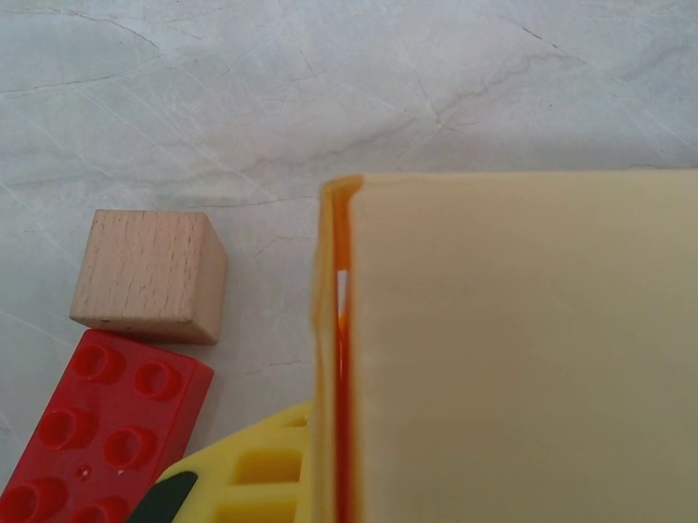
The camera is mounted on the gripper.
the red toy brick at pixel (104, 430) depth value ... 3.9 inches
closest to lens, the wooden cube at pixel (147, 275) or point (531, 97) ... The wooden cube at pixel (147, 275)
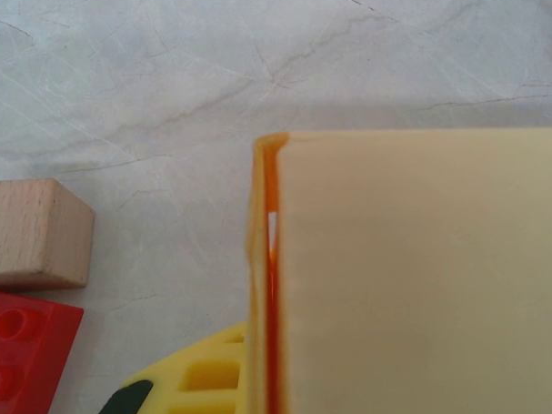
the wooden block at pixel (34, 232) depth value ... 4.1 inches
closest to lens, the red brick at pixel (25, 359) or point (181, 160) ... The red brick at pixel (25, 359)
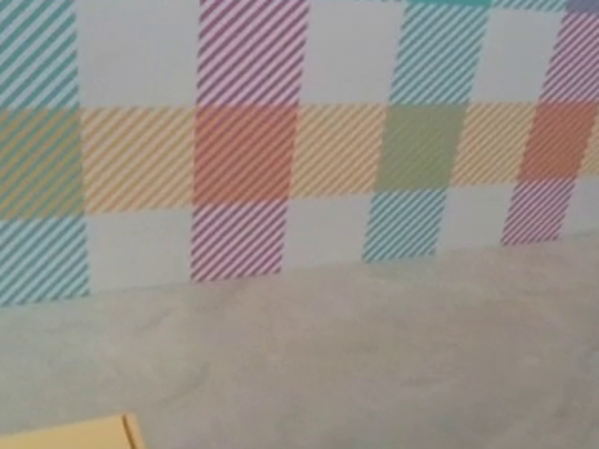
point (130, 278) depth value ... 26.0 inches
